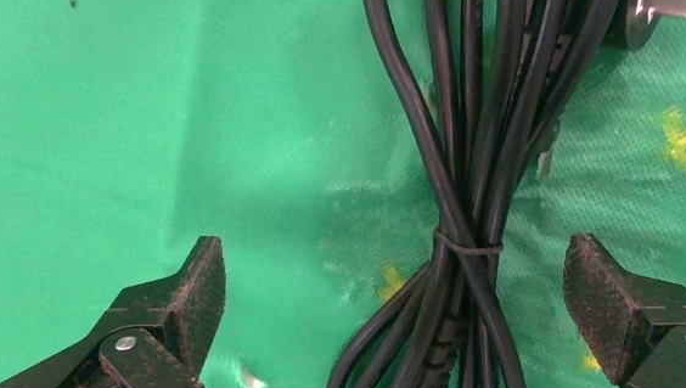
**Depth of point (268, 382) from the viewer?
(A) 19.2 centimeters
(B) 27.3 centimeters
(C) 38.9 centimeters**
(A)

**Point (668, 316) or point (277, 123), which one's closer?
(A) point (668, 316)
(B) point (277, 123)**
(A)

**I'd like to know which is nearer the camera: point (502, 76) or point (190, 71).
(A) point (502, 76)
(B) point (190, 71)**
(A)

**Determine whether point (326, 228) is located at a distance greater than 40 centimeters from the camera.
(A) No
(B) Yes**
(A)

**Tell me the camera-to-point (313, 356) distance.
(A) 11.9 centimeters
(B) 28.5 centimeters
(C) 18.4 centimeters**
(C)

